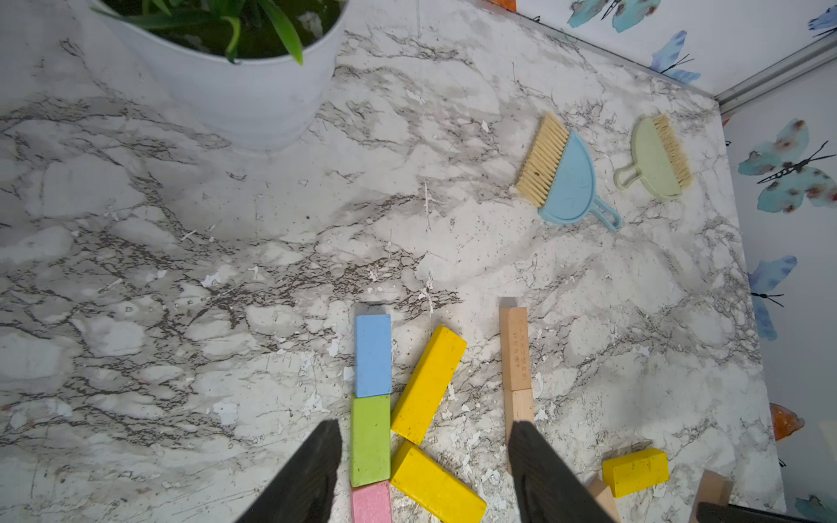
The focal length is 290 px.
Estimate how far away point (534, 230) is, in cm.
33.4
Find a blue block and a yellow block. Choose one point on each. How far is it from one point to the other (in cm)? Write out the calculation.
Blue block: pixel (373, 327), depth ≈ 24.0 cm
Yellow block: pixel (423, 395), depth ≈ 24.8 cm
Difference across the image ≈ 6.8 cm
Depth difference = 24.8 - 24.0 = 0.8 cm
Total distance = √(difference across the image² + depth difference²) = √(6.8² + 0.8²) = 6.8 cm
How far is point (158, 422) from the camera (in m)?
0.195
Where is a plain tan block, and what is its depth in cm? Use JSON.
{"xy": [512, 317], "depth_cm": 29.2}
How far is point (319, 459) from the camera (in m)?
0.078
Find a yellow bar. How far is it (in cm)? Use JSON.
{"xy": [637, 471], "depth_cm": 32.7}
